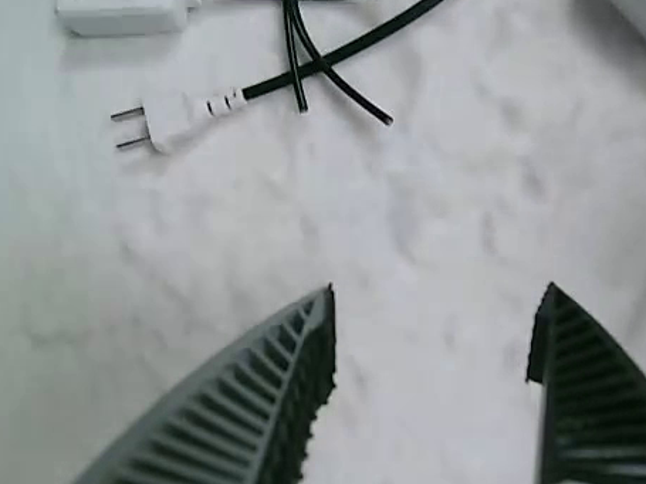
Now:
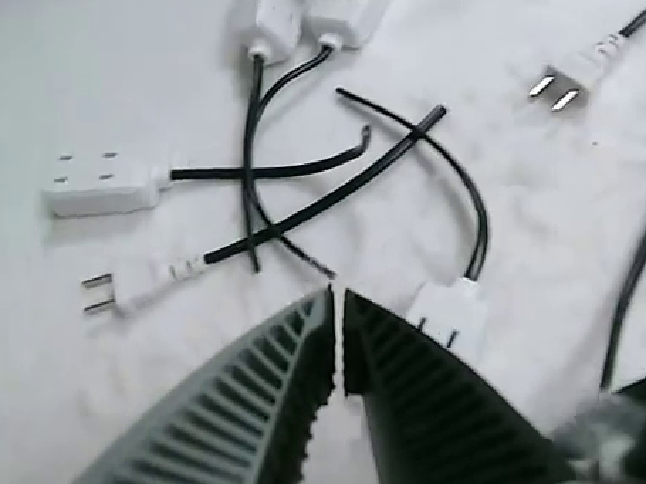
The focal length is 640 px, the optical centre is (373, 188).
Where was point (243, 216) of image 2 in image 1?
[285, 45]
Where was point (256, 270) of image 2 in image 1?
[302, 109]
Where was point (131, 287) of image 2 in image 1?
[166, 124]
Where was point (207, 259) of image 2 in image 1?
[247, 93]
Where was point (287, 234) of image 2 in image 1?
[336, 68]
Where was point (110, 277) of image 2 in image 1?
[141, 111]
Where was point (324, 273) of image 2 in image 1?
[378, 116]
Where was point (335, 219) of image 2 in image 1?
[390, 52]
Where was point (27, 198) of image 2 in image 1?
[38, 11]
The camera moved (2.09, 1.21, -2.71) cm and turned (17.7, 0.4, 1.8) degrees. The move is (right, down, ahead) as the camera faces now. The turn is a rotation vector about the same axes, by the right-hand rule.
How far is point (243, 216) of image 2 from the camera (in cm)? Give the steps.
In image 1: (285, 45)
Lens distortion: small
Corrected for the turn = (285, 45) rotated by (-17.7, -0.4, -1.8) degrees = (281, 248)
Shift in x = 281 - 243 = 38 px
Pixels from centre = 281 - 373 = -92 px
Depth = (focal length × move right - pixels from centre × move ahead) / shift = (640 × 2.09 - (-92) × (-2.71)) / 38 = (1337.6 - 249.32) / 38 = 1088.28 / 38 = 28.6 cm
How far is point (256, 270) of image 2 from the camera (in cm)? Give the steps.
In image 1: (302, 109)
Lens distortion: small
Corrected for the turn = (302, 109) rotated by (-17.7, -0.4, -1.8) degrees = (297, 311)
Shift in x = 297 - 256 = 41 px
Pixels from centre = 297 - 373 = -76 px
Depth = (focal length × move right - pixels from centre × move ahead) / shift = (640 × 2.09 - (-76) × (-2.71)) / 41 = (1337.6 - 205.96) / 41 = 1131.64 / 41 = 27.6 cm
